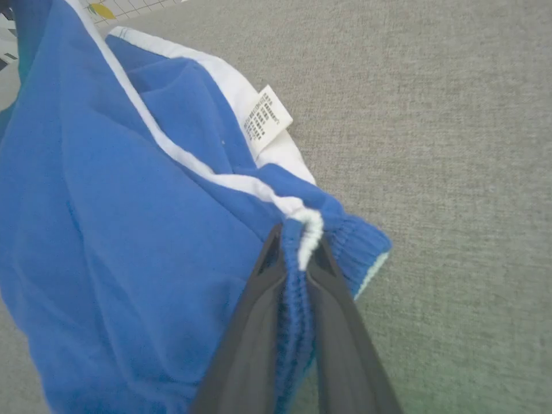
Along the optical axis, what's the offset from point <544, 250> to point <187, 25>?
(A) 60 mm (B) 93 mm (C) 143 mm (D) 222 mm
(C) 143 mm
Please give distance of point <259, 98> from the ribbed blue waistband seen at <359, 245>.
(A) 23 mm (B) 89 mm (C) 176 mm (D) 45 mm
(B) 89 mm
Quick one: depth of the ribbed blue waistband seen at <359, 245>?
(A) 208 mm (B) 434 mm (C) 908 mm (D) 99 mm
(D) 99 mm
Which is farther from the spot the photo was taken from, point <188, 164> or point <294, 237>?
(A) point <188, 164> (B) point <294, 237>
(A) point <188, 164>
is point <521, 179> nearer to camera compared to point <259, 98>
(A) Yes (B) No
(A) Yes
